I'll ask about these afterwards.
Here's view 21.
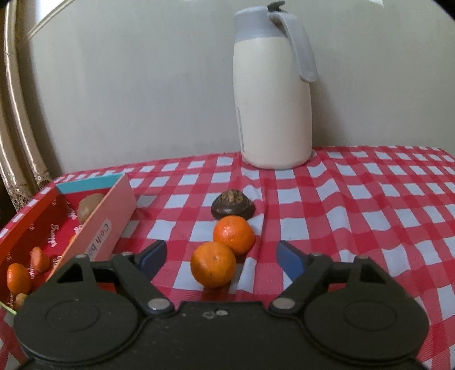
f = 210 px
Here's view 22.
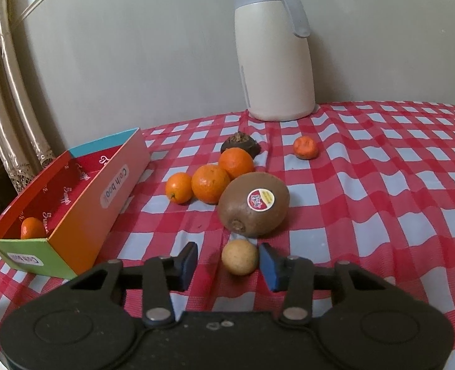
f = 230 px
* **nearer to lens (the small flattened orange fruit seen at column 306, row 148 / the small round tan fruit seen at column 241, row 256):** small round tan fruit
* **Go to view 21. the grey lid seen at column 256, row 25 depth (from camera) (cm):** 22.0
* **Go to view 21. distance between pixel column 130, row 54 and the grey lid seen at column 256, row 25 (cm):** 29.8
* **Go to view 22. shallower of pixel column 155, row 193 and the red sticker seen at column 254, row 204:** red sticker seen at column 254, row 204
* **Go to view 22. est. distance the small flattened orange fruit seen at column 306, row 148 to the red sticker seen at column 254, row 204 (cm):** 13.0
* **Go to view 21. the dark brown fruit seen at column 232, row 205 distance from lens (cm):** 22.6
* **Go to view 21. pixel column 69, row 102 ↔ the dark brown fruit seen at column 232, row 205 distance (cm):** 55.1
